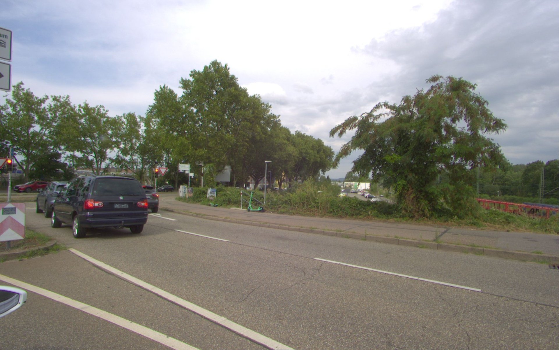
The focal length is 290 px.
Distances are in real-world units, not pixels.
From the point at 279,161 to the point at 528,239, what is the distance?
51.1 meters

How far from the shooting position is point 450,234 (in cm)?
894

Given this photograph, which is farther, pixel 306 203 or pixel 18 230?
pixel 306 203

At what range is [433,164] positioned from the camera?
1106 cm

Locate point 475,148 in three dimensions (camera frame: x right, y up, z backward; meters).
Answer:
(7.19, 1.11, -10.50)

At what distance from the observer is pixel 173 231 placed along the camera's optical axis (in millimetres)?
9510

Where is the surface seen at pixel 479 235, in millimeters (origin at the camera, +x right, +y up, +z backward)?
(6137, -1628, -8799)

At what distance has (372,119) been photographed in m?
11.7

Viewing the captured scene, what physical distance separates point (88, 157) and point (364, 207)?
5750cm

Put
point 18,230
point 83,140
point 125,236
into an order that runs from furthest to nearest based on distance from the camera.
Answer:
point 83,140
point 125,236
point 18,230

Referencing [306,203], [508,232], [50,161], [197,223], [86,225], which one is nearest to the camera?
[86,225]

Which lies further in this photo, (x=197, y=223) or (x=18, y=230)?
(x=197, y=223)

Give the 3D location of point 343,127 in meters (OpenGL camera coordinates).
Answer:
(3.32, 2.61, -14.82)

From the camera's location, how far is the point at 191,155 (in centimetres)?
4147

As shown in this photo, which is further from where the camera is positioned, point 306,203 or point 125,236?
point 306,203

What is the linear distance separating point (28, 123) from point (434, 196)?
161 feet

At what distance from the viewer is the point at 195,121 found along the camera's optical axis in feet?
141

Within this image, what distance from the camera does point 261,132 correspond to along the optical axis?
47262 millimetres

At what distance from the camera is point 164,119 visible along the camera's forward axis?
4251 centimetres

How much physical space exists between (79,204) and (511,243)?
11.6m

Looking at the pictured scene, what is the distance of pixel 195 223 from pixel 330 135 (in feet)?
25.0

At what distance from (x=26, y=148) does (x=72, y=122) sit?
22.7ft

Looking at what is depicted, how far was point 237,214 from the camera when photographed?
15.0m
